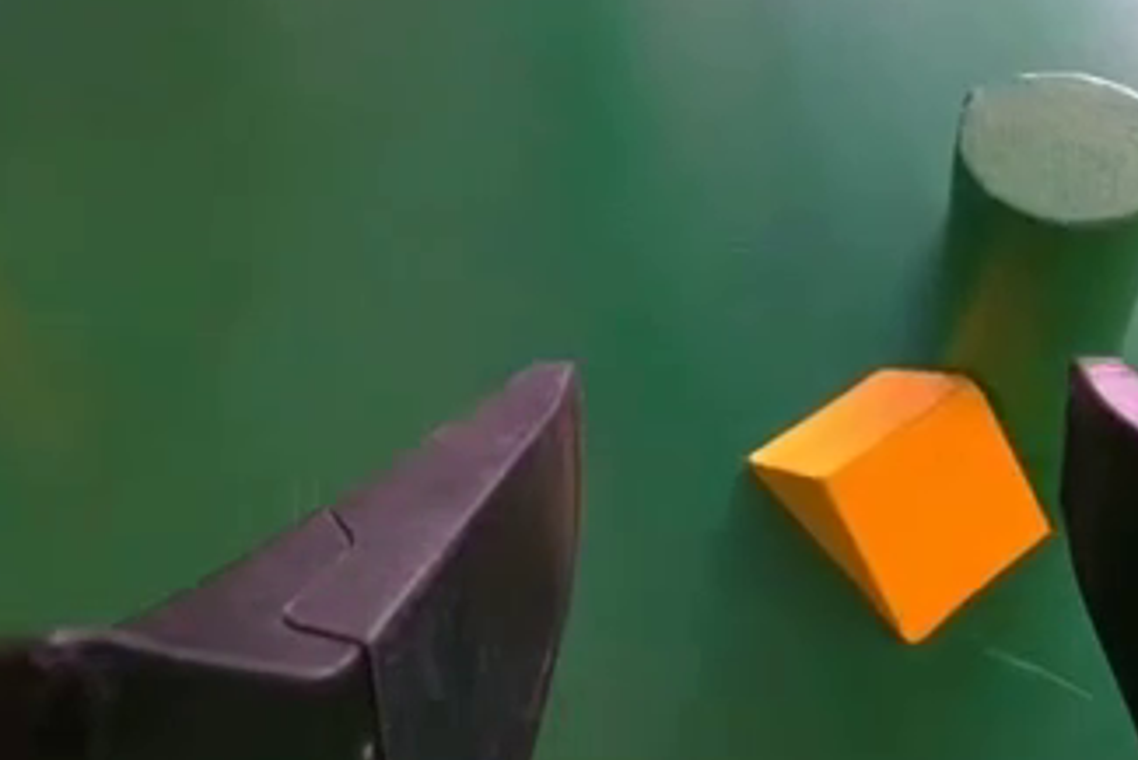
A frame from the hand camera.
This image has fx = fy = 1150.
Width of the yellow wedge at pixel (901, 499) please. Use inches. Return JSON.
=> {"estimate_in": 1.3}
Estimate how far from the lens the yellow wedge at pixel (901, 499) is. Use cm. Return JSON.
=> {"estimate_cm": 17.1}
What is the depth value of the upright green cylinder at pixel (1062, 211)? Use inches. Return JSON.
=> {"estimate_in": 5.9}
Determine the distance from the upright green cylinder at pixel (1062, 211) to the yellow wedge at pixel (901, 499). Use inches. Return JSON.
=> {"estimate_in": 2.0}
